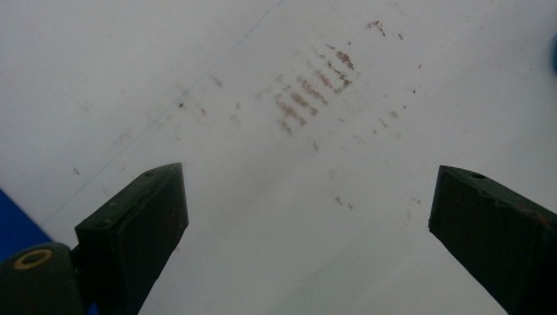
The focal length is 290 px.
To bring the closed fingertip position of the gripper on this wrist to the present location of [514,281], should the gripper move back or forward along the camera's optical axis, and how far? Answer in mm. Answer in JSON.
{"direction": "back", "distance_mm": 49}

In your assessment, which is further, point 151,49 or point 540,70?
point 540,70

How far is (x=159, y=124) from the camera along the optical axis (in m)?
0.212

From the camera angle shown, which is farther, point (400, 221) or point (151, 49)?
point (400, 221)

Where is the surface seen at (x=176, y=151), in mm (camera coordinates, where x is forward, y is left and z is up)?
(214, 77, 5)

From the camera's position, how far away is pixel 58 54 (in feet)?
0.662

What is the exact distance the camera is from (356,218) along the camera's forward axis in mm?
229

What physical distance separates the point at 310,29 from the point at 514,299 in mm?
201

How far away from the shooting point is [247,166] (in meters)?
0.220

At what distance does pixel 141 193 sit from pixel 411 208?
0.217 metres

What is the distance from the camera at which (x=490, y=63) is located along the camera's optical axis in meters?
0.228

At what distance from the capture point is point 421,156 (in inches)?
9.03

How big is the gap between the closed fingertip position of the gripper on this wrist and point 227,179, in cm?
11.6

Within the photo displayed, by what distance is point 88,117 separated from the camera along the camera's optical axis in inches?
8.14

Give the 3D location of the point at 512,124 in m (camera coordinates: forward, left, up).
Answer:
(0.233, -0.193, 0.028)

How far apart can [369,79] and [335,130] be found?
0.157 ft

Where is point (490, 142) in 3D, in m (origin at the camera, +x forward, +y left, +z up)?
(0.233, -0.174, 0.013)

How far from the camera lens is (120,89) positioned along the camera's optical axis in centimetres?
20.7

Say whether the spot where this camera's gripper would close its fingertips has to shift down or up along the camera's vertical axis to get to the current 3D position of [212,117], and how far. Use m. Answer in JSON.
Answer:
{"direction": "up", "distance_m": 0.038}

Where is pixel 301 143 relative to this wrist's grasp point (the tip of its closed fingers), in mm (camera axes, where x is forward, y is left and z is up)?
(108, -8, 19)

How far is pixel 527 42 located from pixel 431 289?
0.218 m

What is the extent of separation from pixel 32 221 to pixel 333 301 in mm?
238

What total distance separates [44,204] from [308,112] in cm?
20.8

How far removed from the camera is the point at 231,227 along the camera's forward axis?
8.74 inches
